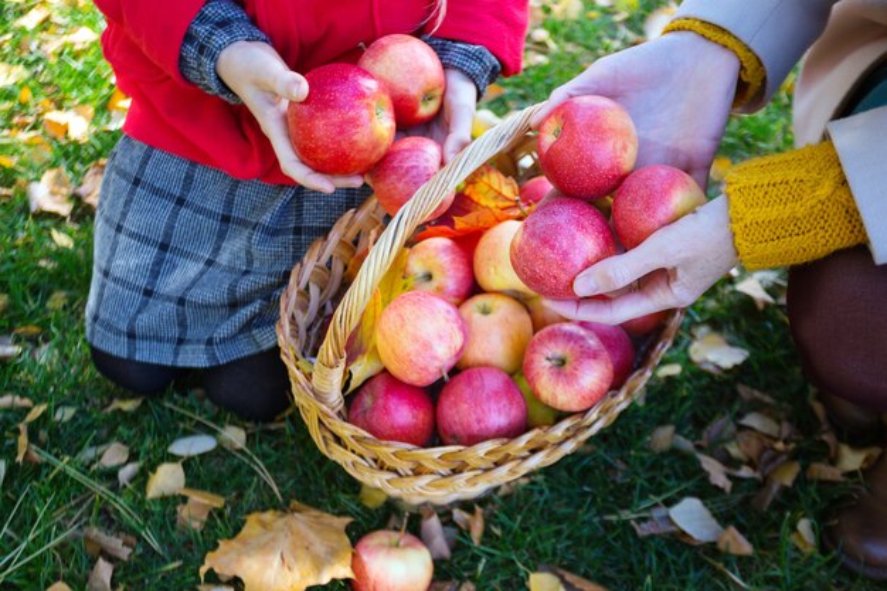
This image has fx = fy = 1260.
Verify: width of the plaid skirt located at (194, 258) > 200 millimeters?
Yep.
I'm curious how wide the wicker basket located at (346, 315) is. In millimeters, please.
About 308 millimeters.
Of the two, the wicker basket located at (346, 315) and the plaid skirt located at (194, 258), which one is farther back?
The plaid skirt.
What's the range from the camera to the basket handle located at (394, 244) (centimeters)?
About 92.1 centimeters.
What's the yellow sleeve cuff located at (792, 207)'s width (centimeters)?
About 8.1 centimeters.
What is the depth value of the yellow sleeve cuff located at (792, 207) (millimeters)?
About 921 millimeters.
